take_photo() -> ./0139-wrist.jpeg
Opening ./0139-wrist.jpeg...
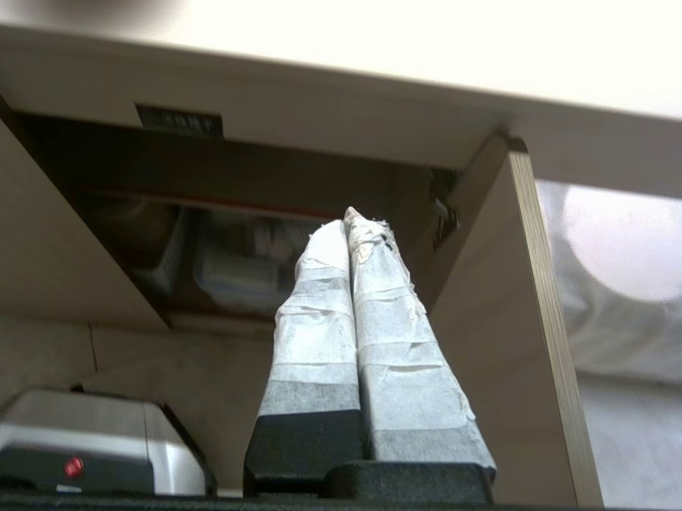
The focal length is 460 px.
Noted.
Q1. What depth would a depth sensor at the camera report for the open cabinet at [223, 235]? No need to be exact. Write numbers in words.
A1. nine hundred seventy-nine millimetres

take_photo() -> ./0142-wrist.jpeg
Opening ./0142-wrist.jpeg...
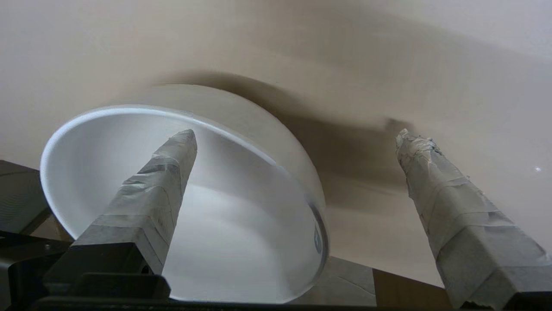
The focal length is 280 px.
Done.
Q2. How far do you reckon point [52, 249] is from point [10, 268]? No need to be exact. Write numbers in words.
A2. fifty millimetres

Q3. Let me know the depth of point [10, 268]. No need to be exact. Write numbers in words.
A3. three hundred ninety-six millimetres

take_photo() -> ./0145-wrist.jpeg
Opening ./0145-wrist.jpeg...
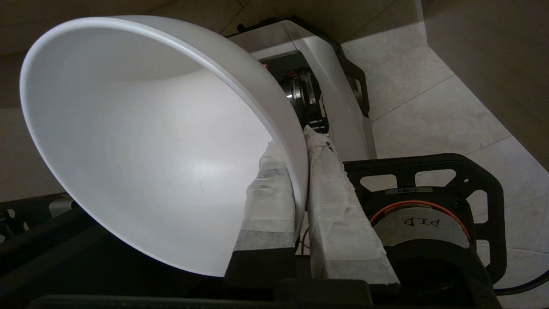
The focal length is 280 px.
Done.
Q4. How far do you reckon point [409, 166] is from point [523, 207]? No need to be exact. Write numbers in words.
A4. one thousand four hundred sixty-six millimetres

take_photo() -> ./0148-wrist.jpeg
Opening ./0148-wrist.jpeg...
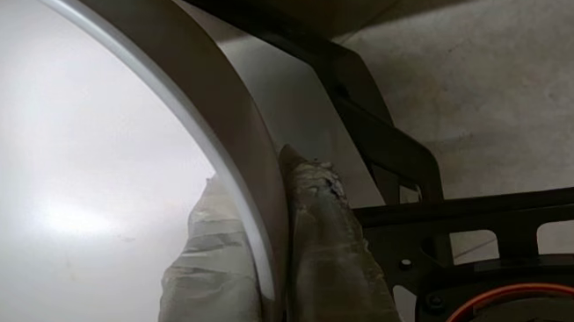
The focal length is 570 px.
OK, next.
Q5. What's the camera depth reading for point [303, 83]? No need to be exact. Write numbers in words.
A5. four hundred forty-seven millimetres

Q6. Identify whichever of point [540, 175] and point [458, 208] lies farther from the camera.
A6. point [540, 175]

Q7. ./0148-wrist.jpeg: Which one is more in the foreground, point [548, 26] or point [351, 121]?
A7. point [351, 121]

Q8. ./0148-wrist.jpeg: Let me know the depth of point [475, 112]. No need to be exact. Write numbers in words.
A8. six hundred eighty-three millimetres

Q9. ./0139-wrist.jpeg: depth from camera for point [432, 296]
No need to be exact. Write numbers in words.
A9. four hundred seventy-three millimetres

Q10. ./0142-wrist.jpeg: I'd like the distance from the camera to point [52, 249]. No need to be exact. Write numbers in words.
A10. four hundred thirty-four millimetres

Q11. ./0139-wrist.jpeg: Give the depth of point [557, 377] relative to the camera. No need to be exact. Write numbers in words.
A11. two hundred seventy-five millimetres

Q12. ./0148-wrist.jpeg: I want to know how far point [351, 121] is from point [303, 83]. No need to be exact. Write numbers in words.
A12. forty-nine millimetres

